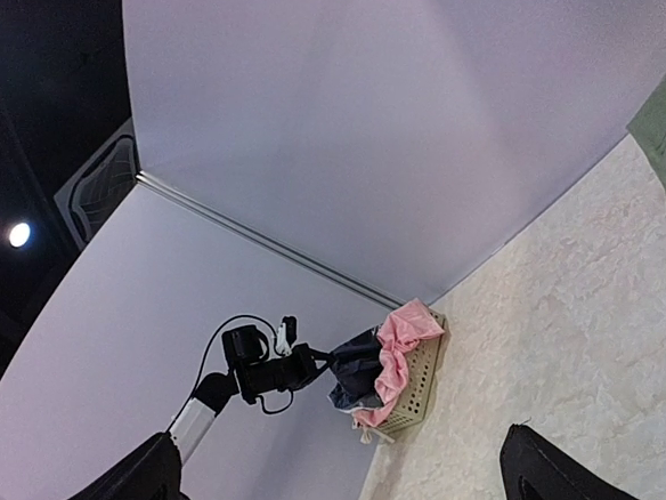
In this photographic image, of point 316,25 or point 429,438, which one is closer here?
point 316,25

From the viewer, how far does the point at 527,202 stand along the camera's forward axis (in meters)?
0.68

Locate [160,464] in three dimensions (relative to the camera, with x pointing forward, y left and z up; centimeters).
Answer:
(8.1, 4.4, -5.4)

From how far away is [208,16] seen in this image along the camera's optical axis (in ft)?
1.97

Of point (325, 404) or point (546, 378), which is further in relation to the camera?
point (325, 404)

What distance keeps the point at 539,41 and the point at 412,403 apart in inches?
26.95

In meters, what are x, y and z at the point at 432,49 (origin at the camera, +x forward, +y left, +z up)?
(0.530, -0.152, 0.307)

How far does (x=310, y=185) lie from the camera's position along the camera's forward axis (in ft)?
2.87

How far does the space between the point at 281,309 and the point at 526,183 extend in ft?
2.25

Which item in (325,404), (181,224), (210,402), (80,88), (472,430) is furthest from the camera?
(80,88)

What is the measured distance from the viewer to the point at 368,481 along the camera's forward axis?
0.80 meters

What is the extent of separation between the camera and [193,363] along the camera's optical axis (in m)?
0.88

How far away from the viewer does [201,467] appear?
75.6 cm

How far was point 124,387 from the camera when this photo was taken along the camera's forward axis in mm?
795

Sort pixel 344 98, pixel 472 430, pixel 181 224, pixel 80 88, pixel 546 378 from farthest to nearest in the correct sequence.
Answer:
pixel 80 88
pixel 181 224
pixel 344 98
pixel 472 430
pixel 546 378

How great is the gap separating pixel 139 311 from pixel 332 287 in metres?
0.54

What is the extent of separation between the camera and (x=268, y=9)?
0.56m

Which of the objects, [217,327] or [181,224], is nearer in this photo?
[217,327]

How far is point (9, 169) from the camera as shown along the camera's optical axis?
5.687ft

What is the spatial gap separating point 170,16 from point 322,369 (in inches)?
29.67

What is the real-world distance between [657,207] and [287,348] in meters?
0.67

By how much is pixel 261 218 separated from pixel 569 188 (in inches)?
29.80

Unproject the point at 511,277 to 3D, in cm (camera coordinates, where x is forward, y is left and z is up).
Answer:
(66.9, -33.0, -5.1)
